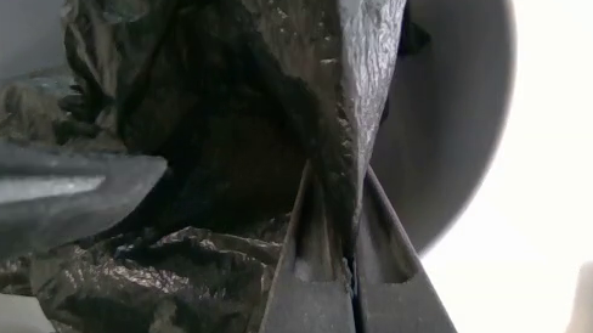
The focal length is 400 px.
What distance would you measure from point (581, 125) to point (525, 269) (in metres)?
0.158

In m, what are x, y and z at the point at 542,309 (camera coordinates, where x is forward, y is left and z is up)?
(0.368, -0.241, -0.140)

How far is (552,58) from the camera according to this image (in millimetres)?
395

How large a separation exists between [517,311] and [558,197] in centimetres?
12.2

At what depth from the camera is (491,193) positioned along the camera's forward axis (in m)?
0.386

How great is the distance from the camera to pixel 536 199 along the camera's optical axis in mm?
387

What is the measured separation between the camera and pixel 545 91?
15.51 inches

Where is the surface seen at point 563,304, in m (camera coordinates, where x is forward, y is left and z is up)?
(0.368, -0.261, -0.135)

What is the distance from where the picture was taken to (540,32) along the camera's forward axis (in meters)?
0.394

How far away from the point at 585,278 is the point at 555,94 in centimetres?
18.7

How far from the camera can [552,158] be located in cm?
39.0

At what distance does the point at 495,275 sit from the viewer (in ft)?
1.226

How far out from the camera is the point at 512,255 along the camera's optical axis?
37.7cm

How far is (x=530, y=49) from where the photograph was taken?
0.393 metres

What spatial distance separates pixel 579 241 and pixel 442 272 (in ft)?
0.468

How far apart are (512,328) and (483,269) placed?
6.4 centimetres

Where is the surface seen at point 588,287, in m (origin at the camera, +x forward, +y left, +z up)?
(0.368, -0.287, -0.119)
